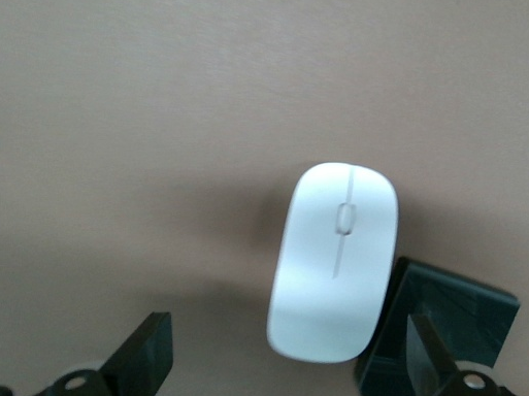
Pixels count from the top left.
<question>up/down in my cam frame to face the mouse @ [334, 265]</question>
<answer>Up</answer>
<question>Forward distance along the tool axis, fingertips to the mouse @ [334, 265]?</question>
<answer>45 millimetres</answer>
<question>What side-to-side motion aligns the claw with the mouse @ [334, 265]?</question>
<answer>Right: 20 millimetres</answer>
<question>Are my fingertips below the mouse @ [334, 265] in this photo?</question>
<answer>Yes</answer>
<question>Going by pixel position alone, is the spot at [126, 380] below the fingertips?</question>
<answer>Yes</answer>
